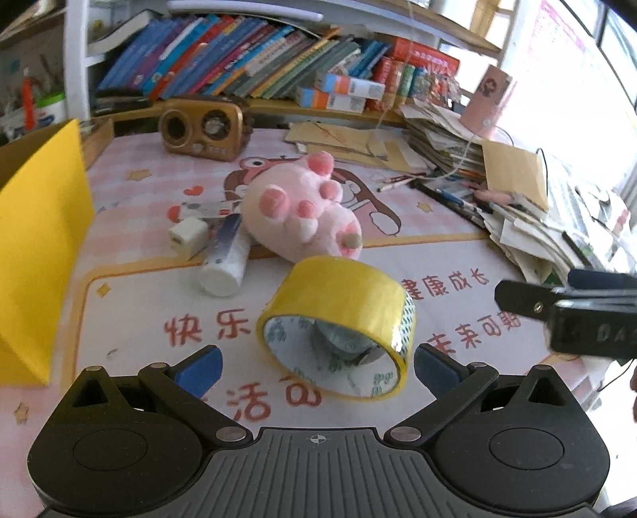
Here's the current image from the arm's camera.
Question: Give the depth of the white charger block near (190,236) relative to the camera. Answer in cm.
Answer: Around 23.2 cm

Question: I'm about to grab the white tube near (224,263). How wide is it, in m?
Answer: Around 0.034 m

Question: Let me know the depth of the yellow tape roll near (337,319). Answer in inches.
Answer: Around 5.3 in

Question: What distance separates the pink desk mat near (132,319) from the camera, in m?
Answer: Around 0.192 m

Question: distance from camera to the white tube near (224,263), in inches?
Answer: Around 8.1 in

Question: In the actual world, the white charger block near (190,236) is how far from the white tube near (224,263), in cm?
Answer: Around 5.3 cm

